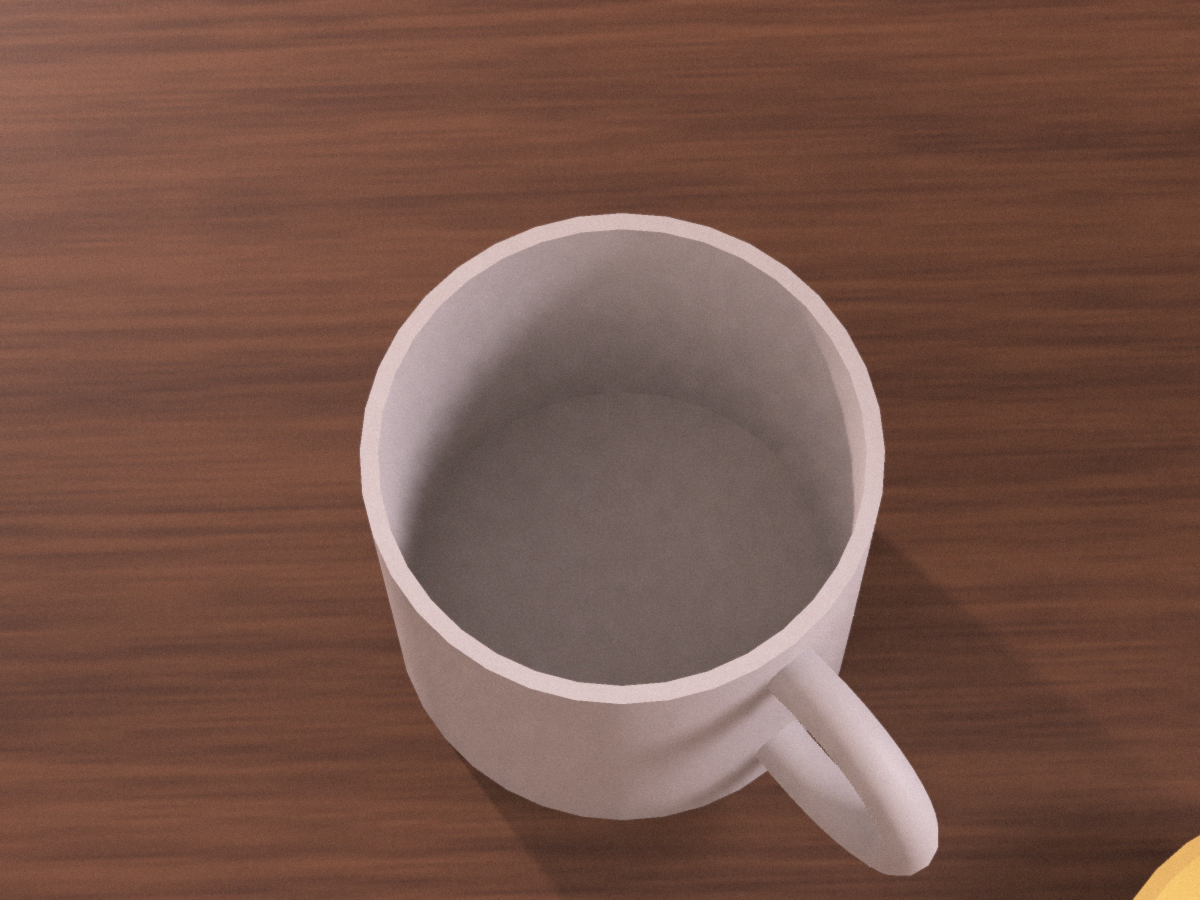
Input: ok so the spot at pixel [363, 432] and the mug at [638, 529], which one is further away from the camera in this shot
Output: mug at [638, 529]
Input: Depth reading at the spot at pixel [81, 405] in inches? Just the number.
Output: 22.2
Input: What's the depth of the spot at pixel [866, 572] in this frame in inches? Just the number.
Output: 21.6
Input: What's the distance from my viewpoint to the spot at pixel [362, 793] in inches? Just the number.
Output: 21.1
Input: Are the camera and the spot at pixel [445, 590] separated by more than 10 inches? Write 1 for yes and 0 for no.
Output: 1
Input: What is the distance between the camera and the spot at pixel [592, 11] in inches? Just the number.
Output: 23.4
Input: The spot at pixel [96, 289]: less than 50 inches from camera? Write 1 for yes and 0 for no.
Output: 1
